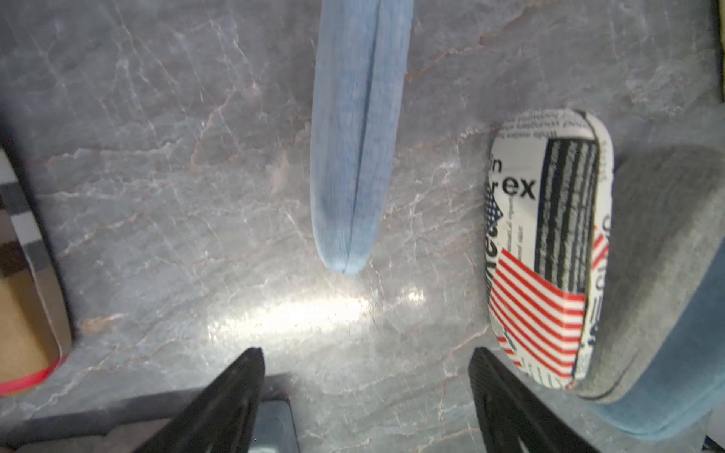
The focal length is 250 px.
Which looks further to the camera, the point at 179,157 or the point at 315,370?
the point at 315,370

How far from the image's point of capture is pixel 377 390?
0.211m

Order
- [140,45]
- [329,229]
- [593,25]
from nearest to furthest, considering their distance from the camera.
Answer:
[329,229], [140,45], [593,25]

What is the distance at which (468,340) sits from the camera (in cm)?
20.8

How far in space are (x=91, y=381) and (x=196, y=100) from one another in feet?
0.670

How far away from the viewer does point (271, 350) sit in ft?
0.635

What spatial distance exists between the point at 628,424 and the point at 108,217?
37.5 cm

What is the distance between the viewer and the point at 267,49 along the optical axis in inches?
5.89

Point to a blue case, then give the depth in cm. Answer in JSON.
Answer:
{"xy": [359, 137], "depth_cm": 10.5}

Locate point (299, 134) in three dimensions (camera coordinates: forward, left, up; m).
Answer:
(0.162, 0.041, 0.051)

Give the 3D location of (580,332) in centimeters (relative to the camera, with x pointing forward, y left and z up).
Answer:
(14.3, -12.3, -5.9)

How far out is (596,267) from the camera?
131mm

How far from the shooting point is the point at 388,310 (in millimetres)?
195

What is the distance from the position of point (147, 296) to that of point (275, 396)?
0.118 meters

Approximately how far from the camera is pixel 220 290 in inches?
7.05

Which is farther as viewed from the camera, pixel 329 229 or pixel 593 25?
pixel 593 25

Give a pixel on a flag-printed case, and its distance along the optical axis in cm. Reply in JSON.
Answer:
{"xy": [549, 242], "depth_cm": 13.6}

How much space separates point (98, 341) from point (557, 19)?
36.9 centimetres

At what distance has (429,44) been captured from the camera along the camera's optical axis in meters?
0.157
